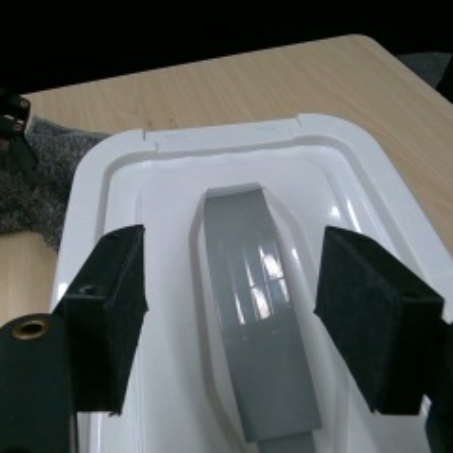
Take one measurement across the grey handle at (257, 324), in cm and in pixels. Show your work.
Physical size ≈ 2.5 cm
Edges: (222, 332), (296, 317)
Size in pixels = √((296 - 222)² + (332 - 317)²) = 76 px
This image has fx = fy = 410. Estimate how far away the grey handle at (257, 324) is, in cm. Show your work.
Depth = focal length · physical size / size in pixels = 410 · 2.5 / 76 = 13.5 cm
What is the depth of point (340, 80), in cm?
51.1
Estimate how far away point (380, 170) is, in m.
0.217
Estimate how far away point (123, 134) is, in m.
0.243
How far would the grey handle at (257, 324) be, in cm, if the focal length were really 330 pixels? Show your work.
Depth = focal length · physical size / size in pixels = 330 · 2.5 / 76 = 10.9 cm
